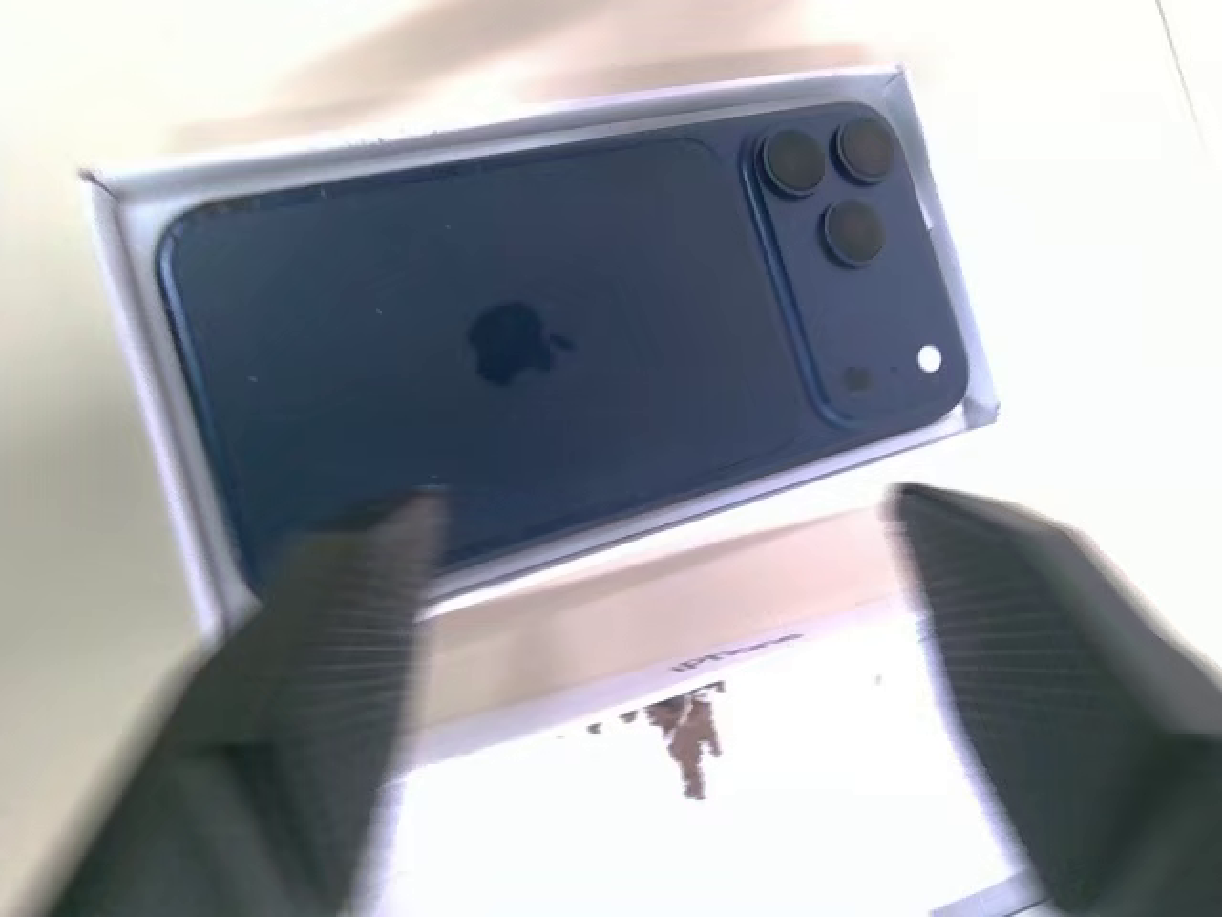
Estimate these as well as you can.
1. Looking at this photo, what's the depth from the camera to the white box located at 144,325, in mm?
136
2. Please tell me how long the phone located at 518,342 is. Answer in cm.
16.4
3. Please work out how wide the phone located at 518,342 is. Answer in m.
0.078
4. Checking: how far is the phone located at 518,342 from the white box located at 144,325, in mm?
68
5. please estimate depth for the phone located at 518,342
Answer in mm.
150
